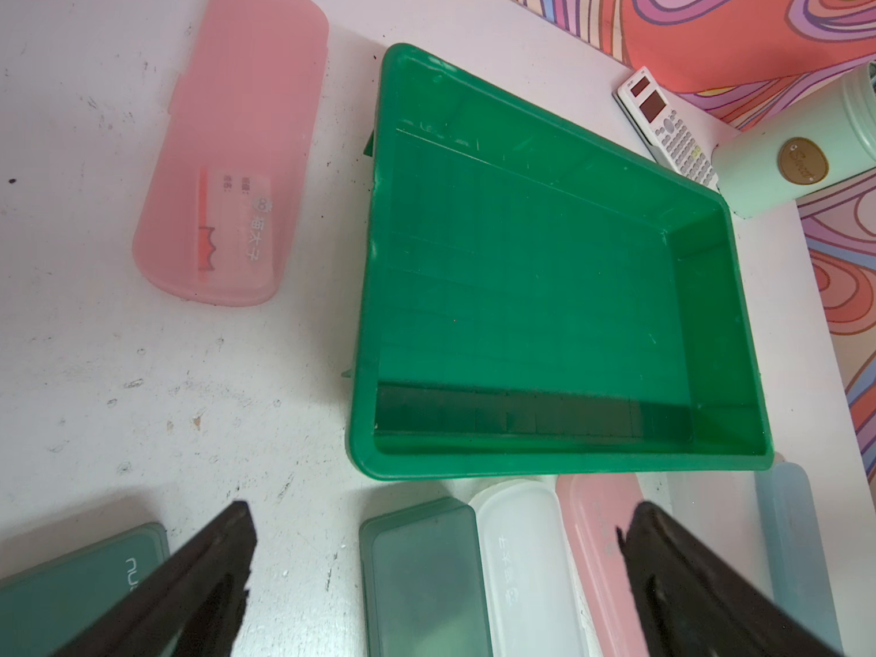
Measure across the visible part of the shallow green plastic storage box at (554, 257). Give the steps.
Actual size ≈ 23.8 cm
Edges: (550, 113), (560, 472)
Size in pixels = √((560 - 550)² + (472 - 113)²) = 359 px
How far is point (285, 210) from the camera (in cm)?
23.6
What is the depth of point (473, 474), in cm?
20.7
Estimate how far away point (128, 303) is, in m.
0.205
